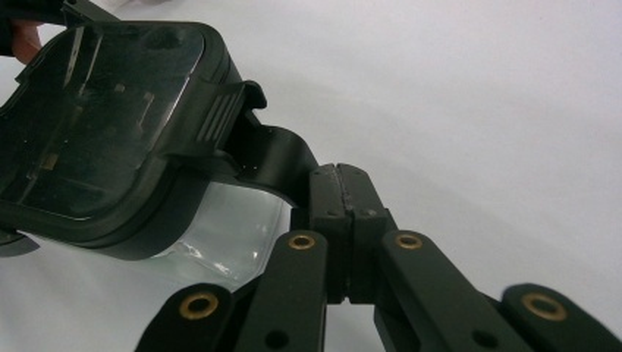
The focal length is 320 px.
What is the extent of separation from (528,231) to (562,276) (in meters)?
0.020

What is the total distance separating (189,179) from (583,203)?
0.155m

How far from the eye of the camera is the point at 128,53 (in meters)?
0.105

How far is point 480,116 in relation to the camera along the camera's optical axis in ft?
0.532

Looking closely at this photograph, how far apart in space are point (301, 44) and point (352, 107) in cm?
7.1

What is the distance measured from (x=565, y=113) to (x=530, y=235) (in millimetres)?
66

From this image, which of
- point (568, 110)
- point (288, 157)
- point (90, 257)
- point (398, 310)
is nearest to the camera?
point (398, 310)

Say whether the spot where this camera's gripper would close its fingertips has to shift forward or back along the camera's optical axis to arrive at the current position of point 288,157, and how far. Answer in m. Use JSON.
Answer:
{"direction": "back", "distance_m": 0.023}

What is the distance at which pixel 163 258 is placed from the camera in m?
0.167

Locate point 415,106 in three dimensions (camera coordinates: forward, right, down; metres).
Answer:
(0.175, 0.058, -0.039)

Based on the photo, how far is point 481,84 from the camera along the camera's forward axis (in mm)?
171

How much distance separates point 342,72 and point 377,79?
0.92 inches

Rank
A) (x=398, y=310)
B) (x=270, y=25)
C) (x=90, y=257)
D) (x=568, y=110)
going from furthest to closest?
(x=270, y=25)
(x=90, y=257)
(x=568, y=110)
(x=398, y=310)

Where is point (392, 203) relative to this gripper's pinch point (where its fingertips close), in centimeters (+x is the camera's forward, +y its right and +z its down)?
(4.0, 3.0, 0.4)

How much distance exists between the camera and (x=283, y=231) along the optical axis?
0.155m

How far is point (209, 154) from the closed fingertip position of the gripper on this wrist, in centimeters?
4.6

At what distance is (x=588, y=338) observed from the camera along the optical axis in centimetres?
4.8

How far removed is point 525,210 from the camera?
0.446 feet

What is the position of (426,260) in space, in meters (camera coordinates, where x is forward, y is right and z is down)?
(0.066, 0.024, 0.017)

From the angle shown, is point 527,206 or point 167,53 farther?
point 527,206

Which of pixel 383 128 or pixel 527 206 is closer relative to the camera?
pixel 527 206

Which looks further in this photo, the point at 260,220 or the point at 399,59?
the point at 399,59

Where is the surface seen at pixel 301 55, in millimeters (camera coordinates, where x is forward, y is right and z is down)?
(216, -6, -83)

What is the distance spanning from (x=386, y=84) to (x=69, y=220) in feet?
0.537

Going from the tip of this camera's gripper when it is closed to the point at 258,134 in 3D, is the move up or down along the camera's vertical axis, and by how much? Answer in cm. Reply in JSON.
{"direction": "up", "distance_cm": 2.0}

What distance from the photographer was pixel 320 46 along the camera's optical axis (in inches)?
8.50

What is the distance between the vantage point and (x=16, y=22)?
0.117 metres
